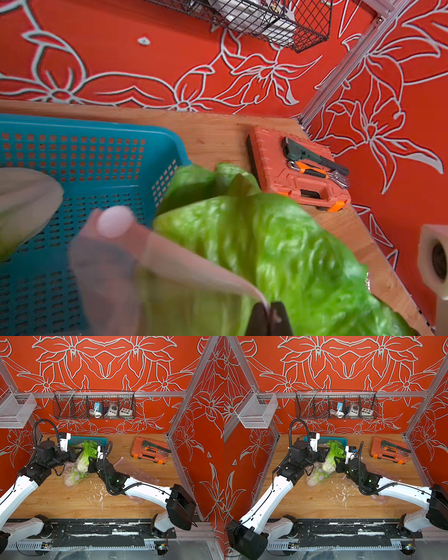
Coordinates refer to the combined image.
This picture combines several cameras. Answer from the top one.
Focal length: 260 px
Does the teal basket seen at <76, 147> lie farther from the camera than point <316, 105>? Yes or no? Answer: no
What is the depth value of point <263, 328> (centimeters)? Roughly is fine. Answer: 8
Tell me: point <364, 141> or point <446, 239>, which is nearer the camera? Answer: point <446, 239>
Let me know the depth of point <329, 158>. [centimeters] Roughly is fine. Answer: 69
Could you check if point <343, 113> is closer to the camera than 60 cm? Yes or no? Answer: no
